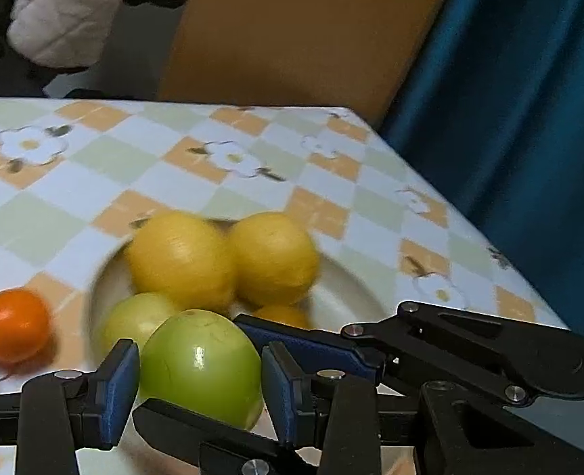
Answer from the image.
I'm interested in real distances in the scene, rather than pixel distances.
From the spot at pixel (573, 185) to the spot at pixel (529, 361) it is 48.3 cm.
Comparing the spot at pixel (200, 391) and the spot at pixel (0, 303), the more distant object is the spot at pixel (0, 303).
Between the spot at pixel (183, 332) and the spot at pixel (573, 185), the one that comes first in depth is the spot at pixel (183, 332).
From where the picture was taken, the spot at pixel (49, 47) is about 67.9 cm away.
